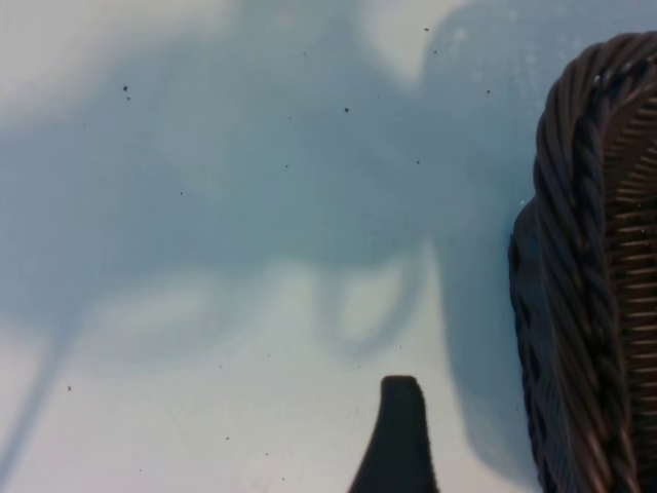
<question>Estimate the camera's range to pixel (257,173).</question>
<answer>23.0cm.</answer>
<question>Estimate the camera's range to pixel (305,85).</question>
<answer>23.4cm.</answer>
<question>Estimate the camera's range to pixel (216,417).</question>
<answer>22.3cm.</answer>
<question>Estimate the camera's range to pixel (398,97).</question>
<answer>23.7cm.</answer>
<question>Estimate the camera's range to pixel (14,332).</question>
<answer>21.9cm.</answer>
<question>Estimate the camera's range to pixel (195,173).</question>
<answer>22.8cm.</answer>
